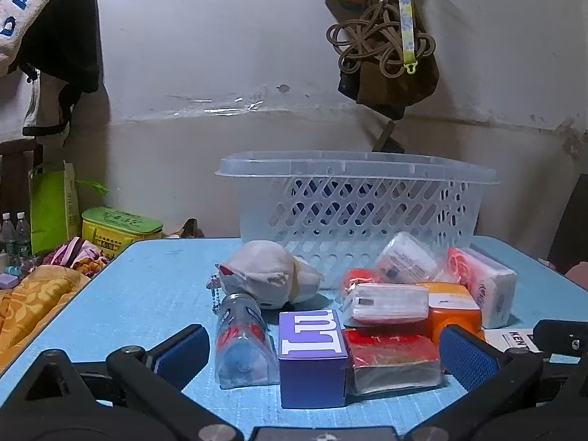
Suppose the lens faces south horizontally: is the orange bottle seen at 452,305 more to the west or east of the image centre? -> west
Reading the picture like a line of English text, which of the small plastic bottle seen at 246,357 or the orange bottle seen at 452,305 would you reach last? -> the orange bottle
